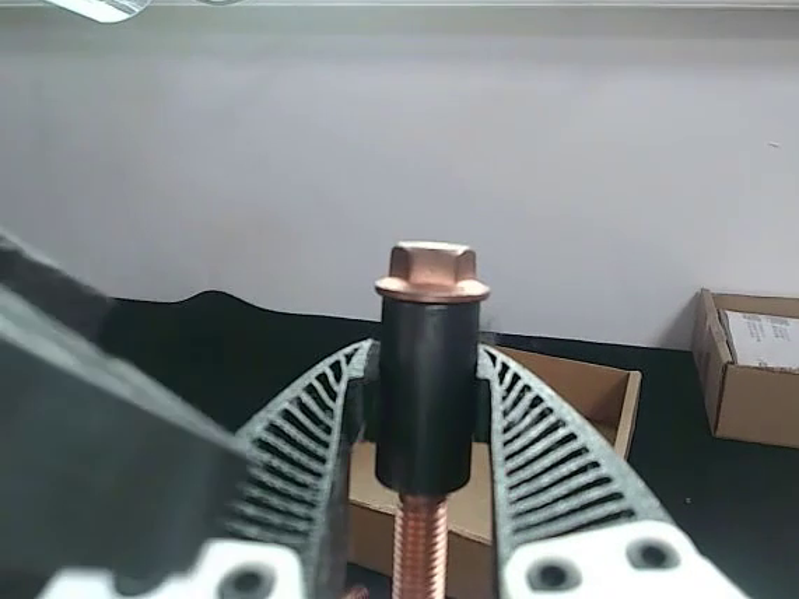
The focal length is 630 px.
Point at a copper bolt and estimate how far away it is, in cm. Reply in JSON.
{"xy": [421, 521], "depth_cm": 12.4}
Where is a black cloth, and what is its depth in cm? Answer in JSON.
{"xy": [798, 522], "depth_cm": 31.6}
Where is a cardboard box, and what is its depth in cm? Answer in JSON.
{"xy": [602, 392], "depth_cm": 38.7}
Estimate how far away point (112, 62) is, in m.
0.510
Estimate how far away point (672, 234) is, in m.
0.462
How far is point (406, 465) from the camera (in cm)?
12.3
